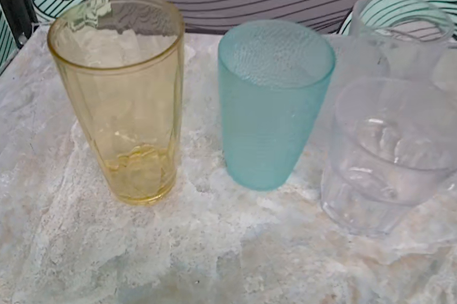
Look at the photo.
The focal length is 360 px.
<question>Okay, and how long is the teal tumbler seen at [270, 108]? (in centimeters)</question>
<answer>12.7 cm.</answer>
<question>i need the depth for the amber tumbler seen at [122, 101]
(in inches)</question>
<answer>8.4 in.</answer>
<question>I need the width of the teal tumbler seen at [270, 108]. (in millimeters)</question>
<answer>69 mm.</answer>
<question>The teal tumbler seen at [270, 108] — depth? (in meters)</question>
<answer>0.234 m.</answer>
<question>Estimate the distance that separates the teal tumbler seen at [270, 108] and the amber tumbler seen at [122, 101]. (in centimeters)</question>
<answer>9.3 cm.</answer>
